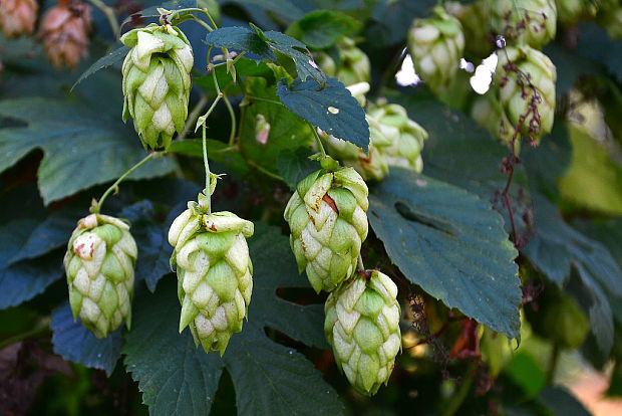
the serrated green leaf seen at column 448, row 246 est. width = 3 cm.
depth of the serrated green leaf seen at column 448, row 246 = 29 cm.
